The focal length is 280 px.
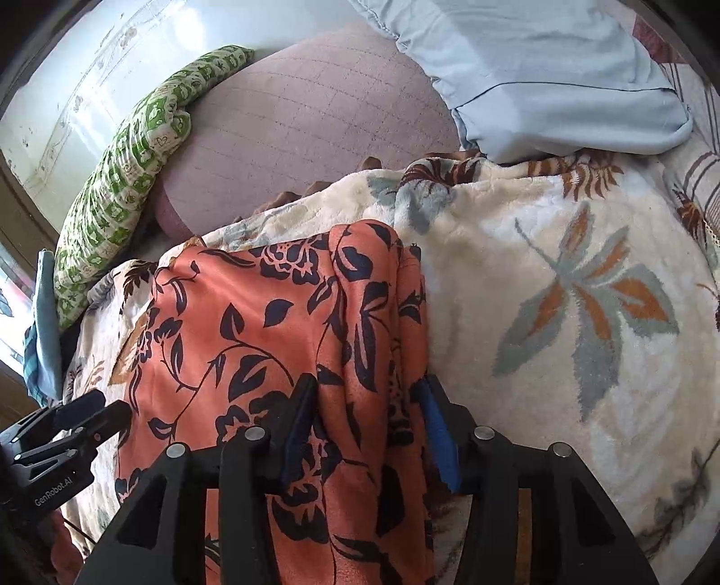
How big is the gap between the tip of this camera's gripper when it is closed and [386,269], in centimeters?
5.6

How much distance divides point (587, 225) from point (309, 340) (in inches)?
8.94

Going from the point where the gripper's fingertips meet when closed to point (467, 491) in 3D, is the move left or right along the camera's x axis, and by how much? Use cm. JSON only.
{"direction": "right", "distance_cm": 2.9}

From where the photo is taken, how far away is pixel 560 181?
0.18 metres

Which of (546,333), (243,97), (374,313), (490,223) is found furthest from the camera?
(243,97)

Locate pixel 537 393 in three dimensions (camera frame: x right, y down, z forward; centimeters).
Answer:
(10.0, 5.0, 13.2)

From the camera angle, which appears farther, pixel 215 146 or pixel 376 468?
pixel 215 146

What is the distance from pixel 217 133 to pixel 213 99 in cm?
6.9

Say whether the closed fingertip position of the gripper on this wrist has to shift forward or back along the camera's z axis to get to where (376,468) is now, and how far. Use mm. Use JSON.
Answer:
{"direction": "back", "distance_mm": 32}

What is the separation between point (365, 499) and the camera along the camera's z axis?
0.09 meters

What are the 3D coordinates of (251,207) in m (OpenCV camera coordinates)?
(-0.164, -0.144, 0.357)

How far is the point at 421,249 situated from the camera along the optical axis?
7.73 inches

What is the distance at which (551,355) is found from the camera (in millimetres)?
140

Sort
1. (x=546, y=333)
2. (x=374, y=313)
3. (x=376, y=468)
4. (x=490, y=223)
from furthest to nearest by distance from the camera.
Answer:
1. (x=490, y=223)
2. (x=546, y=333)
3. (x=374, y=313)
4. (x=376, y=468)

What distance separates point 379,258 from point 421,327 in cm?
4.6

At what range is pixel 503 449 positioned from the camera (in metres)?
0.07

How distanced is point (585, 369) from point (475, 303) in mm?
87

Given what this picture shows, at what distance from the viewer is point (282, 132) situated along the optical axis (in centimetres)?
29.4

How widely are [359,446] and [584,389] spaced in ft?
0.44

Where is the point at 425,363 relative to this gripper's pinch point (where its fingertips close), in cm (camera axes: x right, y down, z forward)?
(3.0, -0.8, 1.0)

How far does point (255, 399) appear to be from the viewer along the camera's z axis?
0.12 metres

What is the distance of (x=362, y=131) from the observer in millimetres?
291

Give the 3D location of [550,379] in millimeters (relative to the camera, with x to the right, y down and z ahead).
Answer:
(109, 42, 133)

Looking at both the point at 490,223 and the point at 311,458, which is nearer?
the point at 311,458

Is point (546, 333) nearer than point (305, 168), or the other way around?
point (546, 333)

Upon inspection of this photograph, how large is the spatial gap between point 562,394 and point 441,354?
8.1cm

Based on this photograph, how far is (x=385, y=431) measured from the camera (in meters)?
0.11
